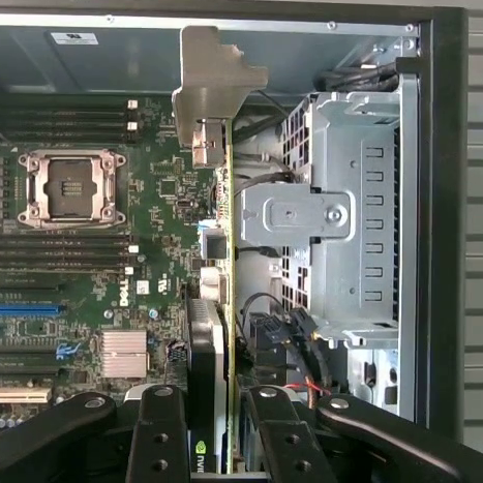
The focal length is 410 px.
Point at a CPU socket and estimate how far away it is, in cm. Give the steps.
Pixel: (70, 183)
Edges: (26, 188), (115, 188)
Apparent size = 115 − 26 = 89 px
Actual size ≈ 8.5 cm
Distance from the camera = focal length × actual size / apparent size = 410 × 8.5 / 89 = 39.2 cm
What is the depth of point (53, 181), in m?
0.39
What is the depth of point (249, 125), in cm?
40.9
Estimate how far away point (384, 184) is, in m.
0.32
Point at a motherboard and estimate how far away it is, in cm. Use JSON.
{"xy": [63, 206], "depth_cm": 38.9}
